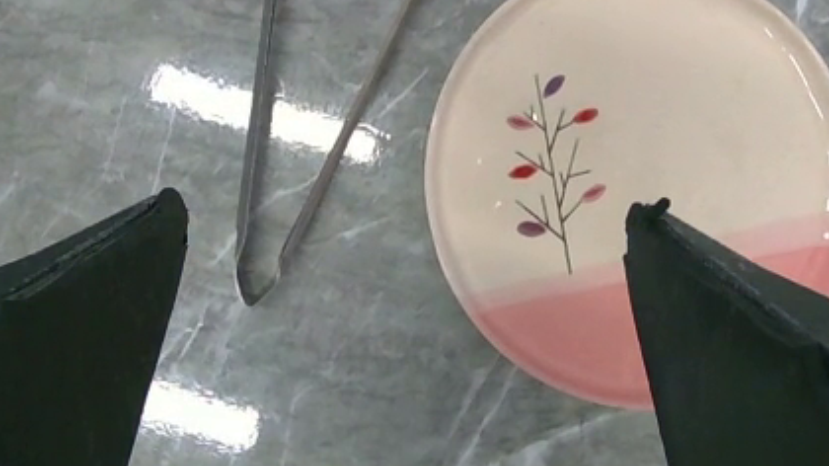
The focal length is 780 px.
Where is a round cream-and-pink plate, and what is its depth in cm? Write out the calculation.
Location: (636, 79)
Edge pixels: (448, 282), (819, 56)
Apparent size = sqrt((819 - 448)^2 + (282 - 56)^2) = 434 px
Actual size: about 20.9 cm
Depth = focal length * actual size / apparent size = 780 * 20.9 / 434 = 37.6 cm
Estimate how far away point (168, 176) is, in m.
0.347
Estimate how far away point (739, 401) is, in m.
0.094
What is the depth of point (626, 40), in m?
0.369
